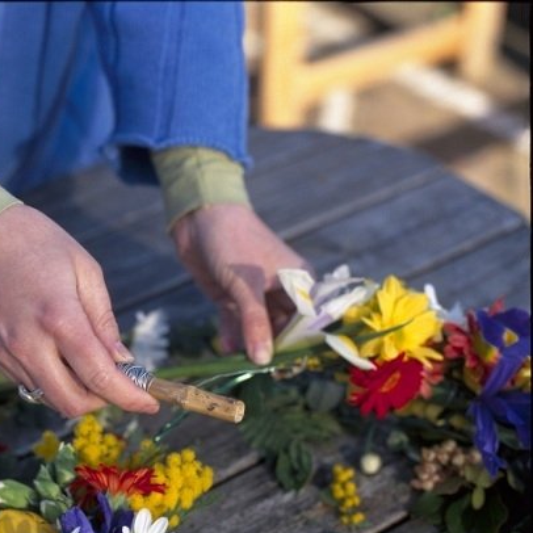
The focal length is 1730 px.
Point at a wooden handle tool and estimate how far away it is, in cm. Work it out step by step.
Position in the image: (185, 395)
Opposite edges: (117, 365), (243, 415)
Size in pixels = sqrt((243 - 117)^2 + (415 - 365)^2) = 136 px
True size ≈ 9.0 cm
Distance = focal length * true size / size in pixels = 1730 * 9.0 / 136 = 114.5 cm
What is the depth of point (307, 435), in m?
1.368
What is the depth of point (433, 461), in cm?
131.0
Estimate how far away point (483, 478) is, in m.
1.275
